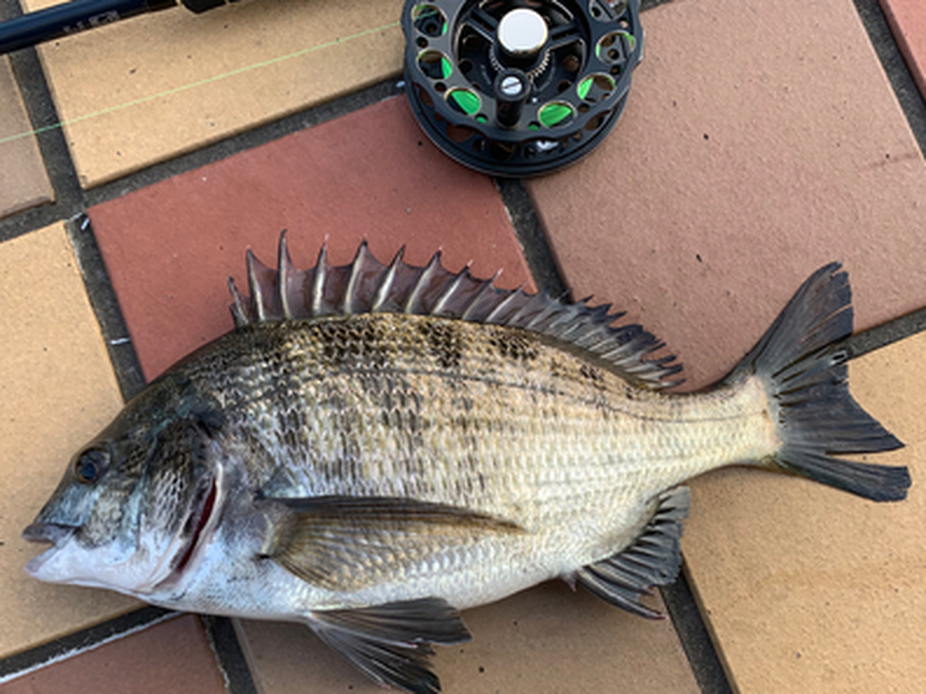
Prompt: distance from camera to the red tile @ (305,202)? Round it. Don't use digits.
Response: Thirty-nine centimetres.

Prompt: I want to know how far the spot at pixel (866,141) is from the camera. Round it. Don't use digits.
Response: Thirty-nine centimetres.

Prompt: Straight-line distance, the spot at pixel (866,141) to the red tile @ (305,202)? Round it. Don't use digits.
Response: Twenty-four centimetres.

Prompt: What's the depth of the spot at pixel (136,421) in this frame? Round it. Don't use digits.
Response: Thirty-three centimetres.

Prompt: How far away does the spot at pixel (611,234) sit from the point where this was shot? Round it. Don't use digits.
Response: Thirty-nine centimetres.

